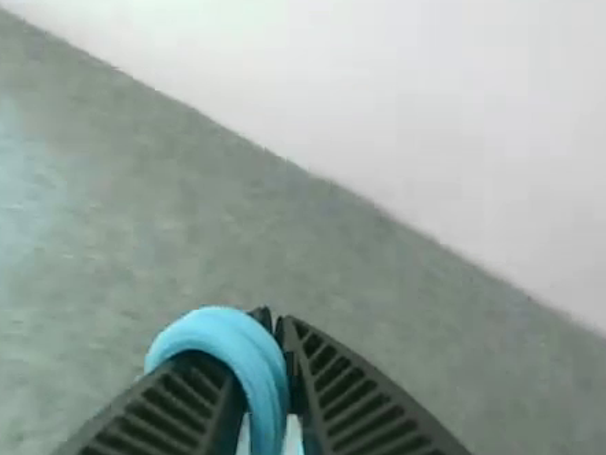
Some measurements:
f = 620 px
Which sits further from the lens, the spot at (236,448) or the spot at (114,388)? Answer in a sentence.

In terms of distance to the camera, between the spot at (114,388) and the spot at (236,448) the larger belongs to the spot at (114,388).

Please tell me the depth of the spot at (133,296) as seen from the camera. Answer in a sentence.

Looking through the camera, the spot at (133,296) is about 43.3 centimetres away.

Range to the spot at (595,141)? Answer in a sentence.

As far as I can tell, the spot at (595,141) is 38.4 centimetres from the camera.

